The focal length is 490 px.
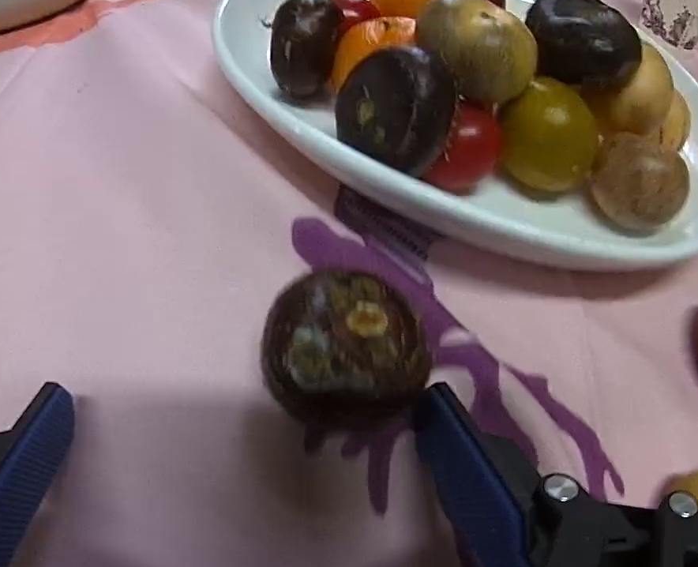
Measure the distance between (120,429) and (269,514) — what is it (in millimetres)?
43

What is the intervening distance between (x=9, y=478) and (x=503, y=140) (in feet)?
0.543

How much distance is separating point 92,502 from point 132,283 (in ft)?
0.215

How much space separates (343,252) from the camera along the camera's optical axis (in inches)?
5.55

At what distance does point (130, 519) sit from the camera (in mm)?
97

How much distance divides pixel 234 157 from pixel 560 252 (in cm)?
11.1

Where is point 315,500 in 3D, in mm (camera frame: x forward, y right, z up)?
(108, -6, -52)

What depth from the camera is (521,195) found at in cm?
16.6

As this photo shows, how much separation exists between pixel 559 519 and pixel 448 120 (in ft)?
0.346

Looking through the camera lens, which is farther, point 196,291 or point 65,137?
point 65,137

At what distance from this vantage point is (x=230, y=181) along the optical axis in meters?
0.157

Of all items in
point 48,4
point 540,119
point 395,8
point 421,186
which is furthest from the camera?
point 48,4

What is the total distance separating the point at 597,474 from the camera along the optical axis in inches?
4.63

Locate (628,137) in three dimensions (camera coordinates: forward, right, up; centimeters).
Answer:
(14.5, 10.1, 4.8)

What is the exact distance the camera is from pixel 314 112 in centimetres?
17.4

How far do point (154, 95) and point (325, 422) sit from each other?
0.501ft

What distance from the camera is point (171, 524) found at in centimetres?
9.9

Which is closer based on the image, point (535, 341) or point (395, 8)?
point (535, 341)

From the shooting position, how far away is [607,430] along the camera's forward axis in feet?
0.410

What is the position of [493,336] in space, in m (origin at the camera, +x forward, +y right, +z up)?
(0.139, 0.043, -0.016)

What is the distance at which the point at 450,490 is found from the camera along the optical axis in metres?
0.099

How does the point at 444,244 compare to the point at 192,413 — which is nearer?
the point at 192,413

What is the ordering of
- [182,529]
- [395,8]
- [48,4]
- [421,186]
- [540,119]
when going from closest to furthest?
[182,529], [421,186], [540,119], [395,8], [48,4]
